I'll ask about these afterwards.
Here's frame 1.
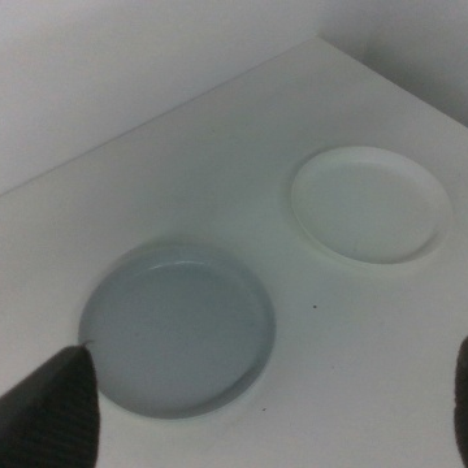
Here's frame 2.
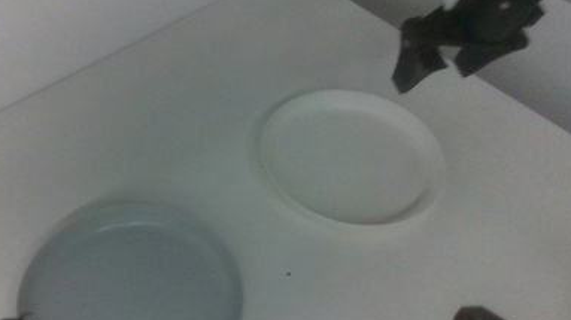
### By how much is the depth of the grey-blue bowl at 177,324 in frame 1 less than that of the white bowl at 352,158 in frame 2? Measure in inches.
3.7 in

